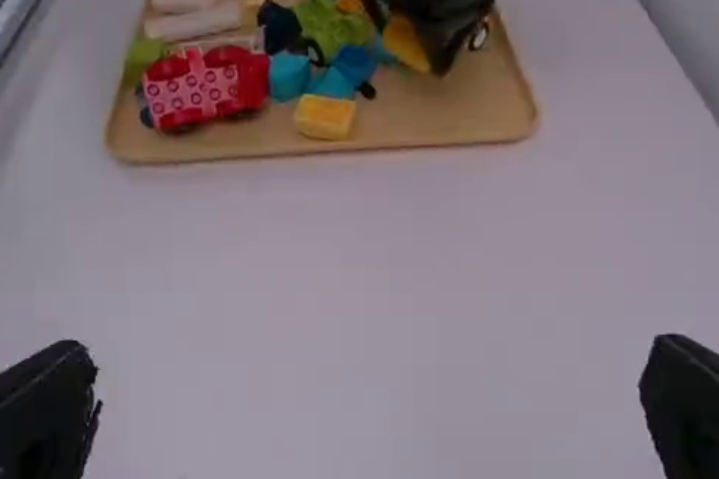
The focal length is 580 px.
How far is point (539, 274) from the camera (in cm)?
41.7
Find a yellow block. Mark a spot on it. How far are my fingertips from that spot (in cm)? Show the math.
Where the fingertips would meet: at (371, 370), depth ≈ 9.5 cm
Yellow block: at (321, 118), depth ≈ 48.9 cm
Ahead = object depth − fingertip depth = 48.9 − 9.5 = 39.4 cm
Right of the fingertips ≈ -3.9 cm
Down from the fingertips ≈ -6.9 cm
Total distance = √(ahead² + right² + down²) = √(39.4² + (-3.9)² + (-6.9)²) = 40.2 cm
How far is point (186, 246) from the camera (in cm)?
43.1
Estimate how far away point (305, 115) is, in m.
0.490
